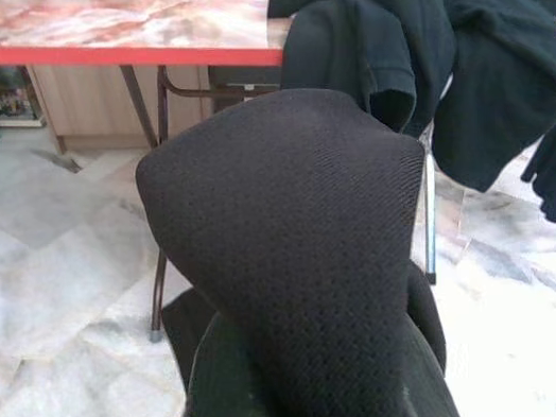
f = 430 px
Input: Checking: how far is point 47,268 from my camera right now (cm)? Tell me briefly.
Output: Depth: 111.5 centimetres.
Input: Give the depth of point 473,236 relative to the camera. Answer in cm. Answer in a sentence.
Output: That's 131.3 centimetres.
Input: Point 546,271 — depth (cm)? Tell me briefly.
Output: Estimated at 121.4 centimetres.
